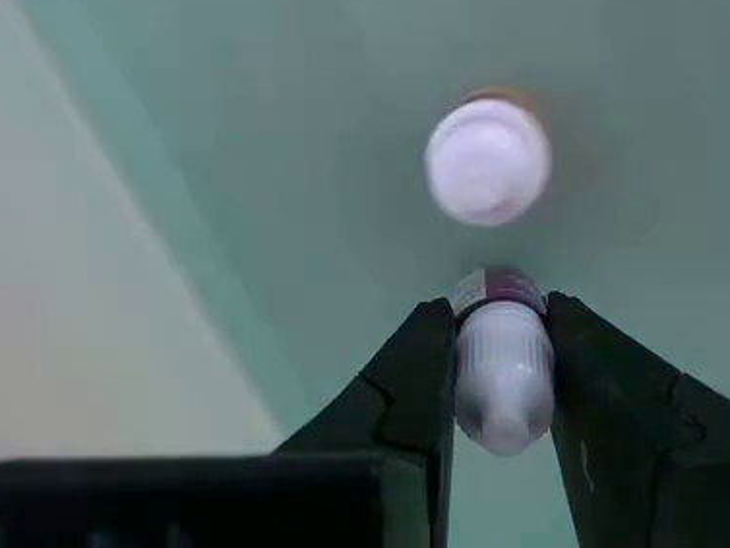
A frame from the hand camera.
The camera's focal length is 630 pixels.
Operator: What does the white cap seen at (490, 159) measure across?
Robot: 1.8 cm
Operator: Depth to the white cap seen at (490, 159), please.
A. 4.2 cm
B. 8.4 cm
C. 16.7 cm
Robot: B
